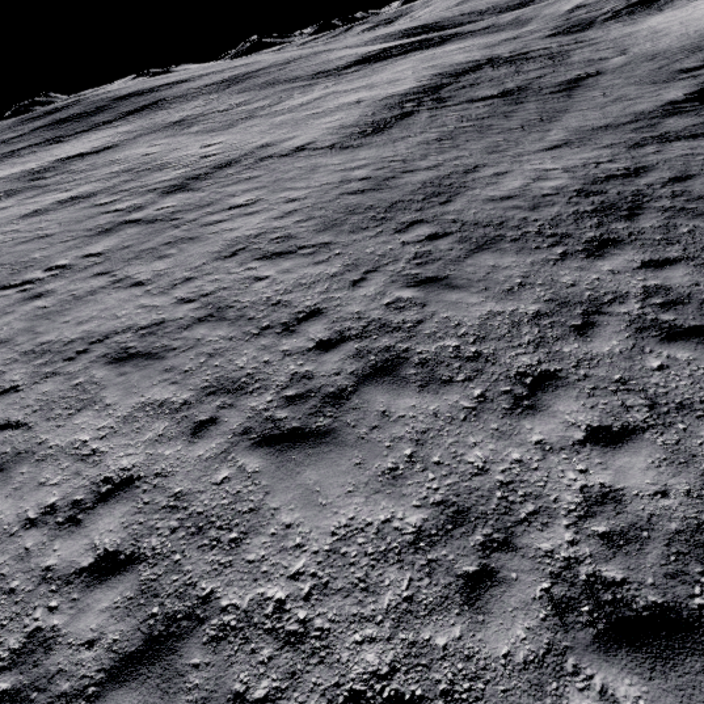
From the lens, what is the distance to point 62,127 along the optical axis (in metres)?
52.2

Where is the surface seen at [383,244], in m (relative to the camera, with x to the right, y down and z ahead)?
(0.72, -2.51, 9.60)

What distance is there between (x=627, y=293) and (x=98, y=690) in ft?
27.3

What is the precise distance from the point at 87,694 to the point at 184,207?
1444 cm

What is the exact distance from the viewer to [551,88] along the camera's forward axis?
1771 cm

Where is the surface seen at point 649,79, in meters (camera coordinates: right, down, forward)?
(11.40, -10.49, 15.76)

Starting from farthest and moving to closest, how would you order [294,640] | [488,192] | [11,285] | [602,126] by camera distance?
[602,126] > [11,285] > [488,192] > [294,640]

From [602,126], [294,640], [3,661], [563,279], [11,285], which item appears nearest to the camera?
[294,640]

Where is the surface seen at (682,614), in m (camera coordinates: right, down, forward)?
(2.71, 2.14, 3.62)

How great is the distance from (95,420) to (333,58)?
167 ft

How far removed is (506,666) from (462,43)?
4327 centimetres

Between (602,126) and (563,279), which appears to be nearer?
(563,279)

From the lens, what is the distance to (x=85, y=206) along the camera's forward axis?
60.4 feet

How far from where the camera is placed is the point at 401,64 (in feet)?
102

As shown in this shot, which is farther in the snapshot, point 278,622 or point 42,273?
point 42,273

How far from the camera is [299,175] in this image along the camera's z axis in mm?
15301

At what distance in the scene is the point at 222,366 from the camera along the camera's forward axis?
7.17 meters

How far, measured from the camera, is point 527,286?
739cm

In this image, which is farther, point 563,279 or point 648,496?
point 563,279

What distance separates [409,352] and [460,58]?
29.5 meters

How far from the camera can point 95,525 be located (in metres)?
5.19

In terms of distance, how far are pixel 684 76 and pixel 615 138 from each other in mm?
6278

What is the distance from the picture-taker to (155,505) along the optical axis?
527cm
